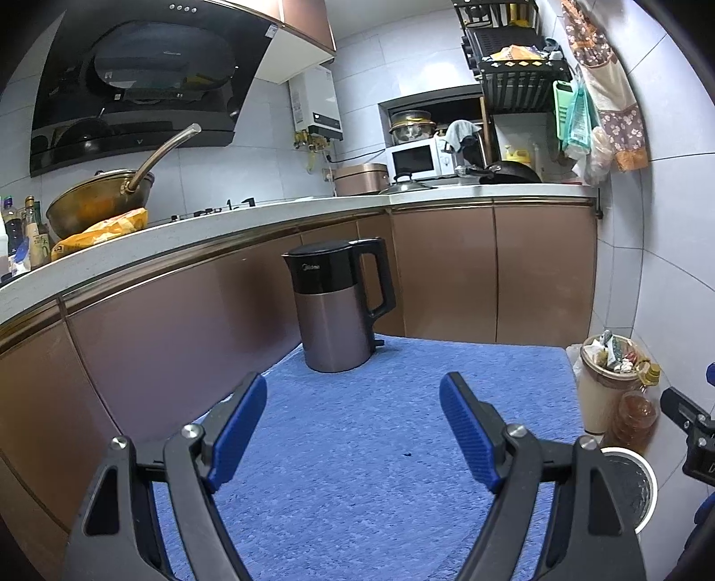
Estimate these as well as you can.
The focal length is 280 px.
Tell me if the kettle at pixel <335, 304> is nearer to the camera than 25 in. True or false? True
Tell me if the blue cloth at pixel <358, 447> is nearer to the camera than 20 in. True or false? True
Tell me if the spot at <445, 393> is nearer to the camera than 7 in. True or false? True
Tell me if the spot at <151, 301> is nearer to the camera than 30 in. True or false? True
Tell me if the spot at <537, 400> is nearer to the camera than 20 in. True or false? True
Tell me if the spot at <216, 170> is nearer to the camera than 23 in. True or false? False
